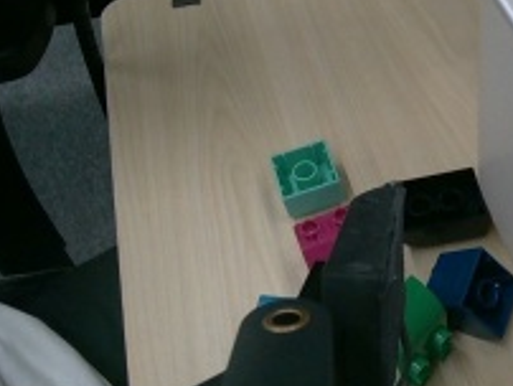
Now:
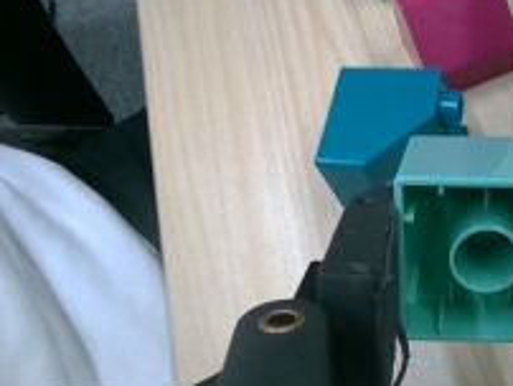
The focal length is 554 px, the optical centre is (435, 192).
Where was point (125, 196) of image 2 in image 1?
[88, 341]
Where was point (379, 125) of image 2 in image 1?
hidden
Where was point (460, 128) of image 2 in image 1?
hidden
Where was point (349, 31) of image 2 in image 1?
[270, 243]
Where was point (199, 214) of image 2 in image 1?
[158, 380]
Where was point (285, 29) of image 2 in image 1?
[225, 237]
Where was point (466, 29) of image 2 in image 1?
hidden
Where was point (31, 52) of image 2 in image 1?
[3, 200]
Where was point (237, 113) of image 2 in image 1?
[187, 302]
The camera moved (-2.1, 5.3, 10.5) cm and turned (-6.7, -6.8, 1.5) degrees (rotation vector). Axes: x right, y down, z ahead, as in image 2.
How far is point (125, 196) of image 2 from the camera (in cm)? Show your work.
In image 1: (88, 341)
Lens distortion: small
Corrected for the turn = (88, 341) rotated by (6.7, 6.8, -1.5) degrees = (183, 274)
Parallax in y = 274 − 196 = 78 px
Pixels from centre = 274 − 192 = 82 px
Depth = (focal length × move down − pixels from centre × move ahead) / parallax = (554 × 5.3 − 82 × 10.5) / 78 = (2936.2 − 861) / 78 = 2075.2 / 78 = 26.6 cm
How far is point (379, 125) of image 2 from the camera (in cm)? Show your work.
In image 1: hidden, so can't triangulate
Depth by eye ≈ 14.2 cm
